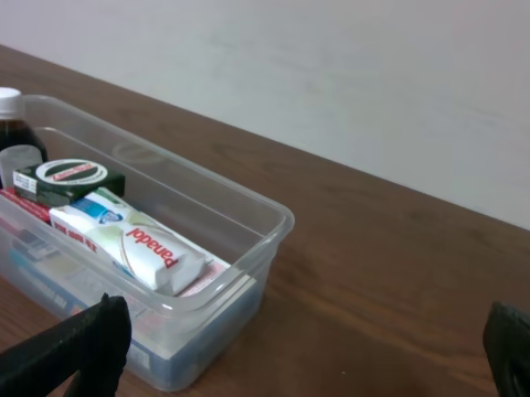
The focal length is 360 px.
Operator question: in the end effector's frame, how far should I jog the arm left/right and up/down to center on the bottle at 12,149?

10.6 inches left, 0.9 inches down.

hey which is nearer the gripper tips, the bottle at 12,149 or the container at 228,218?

The container.

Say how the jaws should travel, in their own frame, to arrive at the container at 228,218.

2.8 inches left, 3.1 inches down, 8.2 inches forward.

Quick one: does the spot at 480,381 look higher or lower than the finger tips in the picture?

Lower.

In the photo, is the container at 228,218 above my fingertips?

Yes.

